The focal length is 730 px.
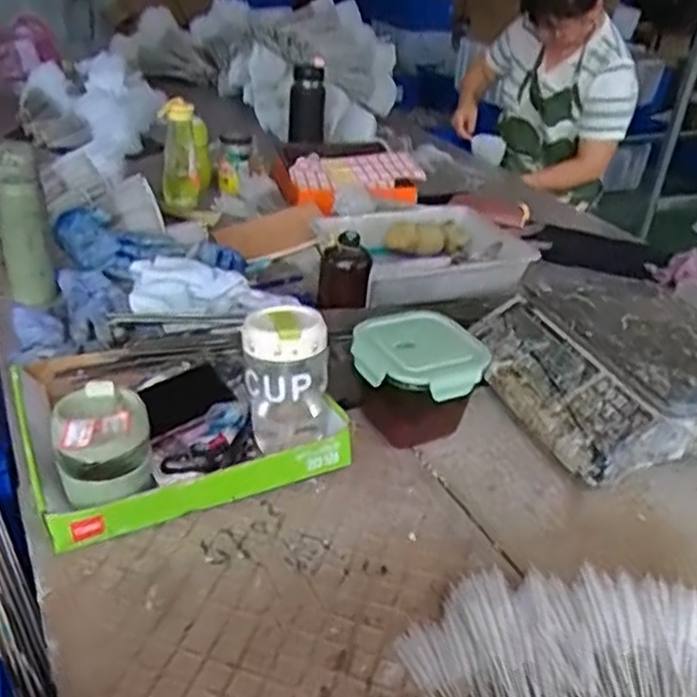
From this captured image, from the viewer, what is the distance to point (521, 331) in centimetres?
92.9

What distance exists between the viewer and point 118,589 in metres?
0.627

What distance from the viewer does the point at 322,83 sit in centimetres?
166.1

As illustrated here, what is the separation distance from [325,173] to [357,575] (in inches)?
41.86

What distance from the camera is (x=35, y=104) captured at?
2.098m

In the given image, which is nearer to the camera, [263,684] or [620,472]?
[263,684]

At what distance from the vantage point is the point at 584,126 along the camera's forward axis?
1989 millimetres

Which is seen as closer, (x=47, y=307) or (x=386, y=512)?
(x=386, y=512)

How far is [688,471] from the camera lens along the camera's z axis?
2.749 ft

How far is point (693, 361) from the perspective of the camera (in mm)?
828

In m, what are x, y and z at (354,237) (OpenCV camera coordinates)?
(0.008, -0.151, 1.000)

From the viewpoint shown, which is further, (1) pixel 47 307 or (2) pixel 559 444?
(1) pixel 47 307

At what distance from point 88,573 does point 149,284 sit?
1.620ft

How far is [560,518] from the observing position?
0.745 metres

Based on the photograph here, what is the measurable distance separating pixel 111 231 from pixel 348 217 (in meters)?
0.411

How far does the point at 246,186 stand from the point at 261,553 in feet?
3.157

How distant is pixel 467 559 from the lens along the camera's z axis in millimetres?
709

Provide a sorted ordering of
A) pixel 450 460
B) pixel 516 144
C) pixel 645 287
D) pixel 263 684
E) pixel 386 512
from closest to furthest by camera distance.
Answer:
1. pixel 263 684
2. pixel 386 512
3. pixel 450 460
4. pixel 645 287
5. pixel 516 144

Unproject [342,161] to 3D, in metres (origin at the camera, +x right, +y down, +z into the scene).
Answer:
(-0.014, -0.413, 1.618)

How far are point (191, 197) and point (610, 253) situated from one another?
0.858 meters

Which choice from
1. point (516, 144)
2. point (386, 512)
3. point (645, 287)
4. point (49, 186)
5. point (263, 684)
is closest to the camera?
point (263, 684)

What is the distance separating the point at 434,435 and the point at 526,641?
307 millimetres

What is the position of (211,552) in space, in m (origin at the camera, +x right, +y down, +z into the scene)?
(-0.126, 0.186, 0.672)
